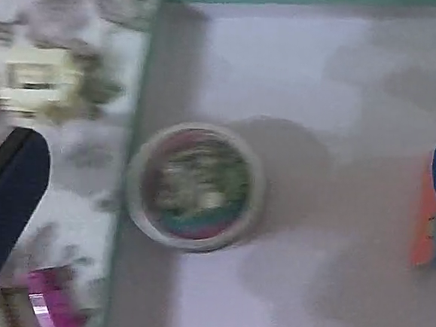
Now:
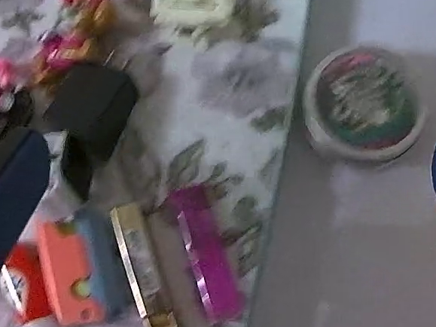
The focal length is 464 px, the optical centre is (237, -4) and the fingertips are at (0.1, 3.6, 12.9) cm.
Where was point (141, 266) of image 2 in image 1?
out of view
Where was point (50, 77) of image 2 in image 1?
out of view
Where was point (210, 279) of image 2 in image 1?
out of view
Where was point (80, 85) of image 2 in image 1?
out of view
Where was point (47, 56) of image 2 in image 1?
out of view
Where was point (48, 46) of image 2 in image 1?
out of view
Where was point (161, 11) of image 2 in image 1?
[7, 94]
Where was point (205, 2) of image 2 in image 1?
[48, 81]
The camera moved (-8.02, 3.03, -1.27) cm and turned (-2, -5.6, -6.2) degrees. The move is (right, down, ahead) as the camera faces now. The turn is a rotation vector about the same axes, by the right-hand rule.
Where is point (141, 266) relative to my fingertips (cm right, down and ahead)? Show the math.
Same point in image 1: out of view, so can't triangulate
Depth by eye: about 21.0 cm
Right of the camera: about -5.0 cm
Down from the camera: about 14.1 cm
From the fingertips = (right, down, depth) - fingertips = (-5.0, 14.1, 21.0) - (0.1, 3.6, 12.9) = (-5.1, 10.5, 8.1) cm
Would the fingertips close on that exact spot? no
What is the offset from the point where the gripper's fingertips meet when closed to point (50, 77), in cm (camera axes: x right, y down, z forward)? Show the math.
Same point in image 1: out of view, so can't triangulate
Depth by eye: about 28.0 cm
Right of the camera: about -12.0 cm
Down from the camera: about 5.3 cm
From the fingertips = (right, down, depth) - fingertips = (-12.0, 5.3, 28.0) - (0.1, 3.6, 12.9) = (-12.1, 1.7, 15.1) cm
Would the fingertips close on that exact spot? no
